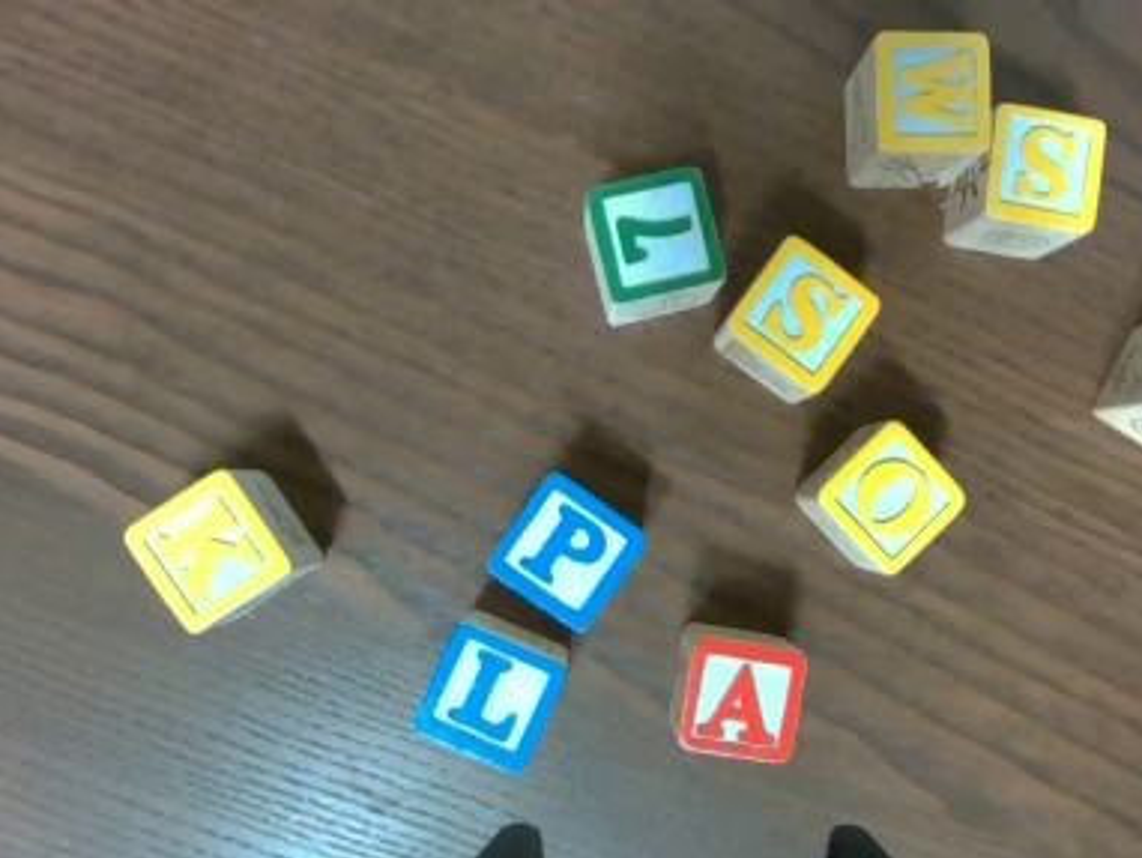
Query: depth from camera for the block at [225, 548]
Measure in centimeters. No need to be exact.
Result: 23 cm
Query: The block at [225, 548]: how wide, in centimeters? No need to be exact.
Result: 4 cm
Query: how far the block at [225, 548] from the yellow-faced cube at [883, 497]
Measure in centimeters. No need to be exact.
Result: 16 cm
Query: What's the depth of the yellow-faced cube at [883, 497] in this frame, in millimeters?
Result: 249 mm
